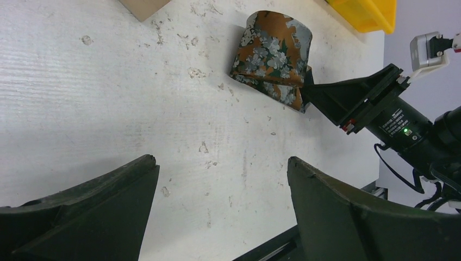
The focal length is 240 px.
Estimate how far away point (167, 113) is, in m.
0.226
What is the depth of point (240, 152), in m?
0.294
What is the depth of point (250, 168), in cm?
30.9
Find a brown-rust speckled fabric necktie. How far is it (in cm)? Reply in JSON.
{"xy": [269, 68], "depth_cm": 24.4}
